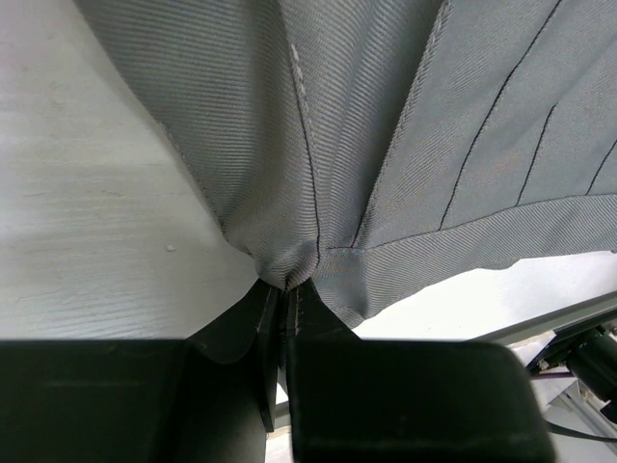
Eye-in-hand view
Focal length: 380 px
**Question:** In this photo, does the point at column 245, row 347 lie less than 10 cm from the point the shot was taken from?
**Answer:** Yes.

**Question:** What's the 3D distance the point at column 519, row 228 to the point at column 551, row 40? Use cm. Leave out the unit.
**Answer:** 10.7

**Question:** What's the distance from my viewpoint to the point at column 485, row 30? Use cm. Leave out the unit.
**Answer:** 11.4

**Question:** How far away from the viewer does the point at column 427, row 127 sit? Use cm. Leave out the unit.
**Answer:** 13.3

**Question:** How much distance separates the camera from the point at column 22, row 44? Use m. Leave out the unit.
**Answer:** 0.072

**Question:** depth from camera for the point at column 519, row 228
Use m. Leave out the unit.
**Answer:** 0.207

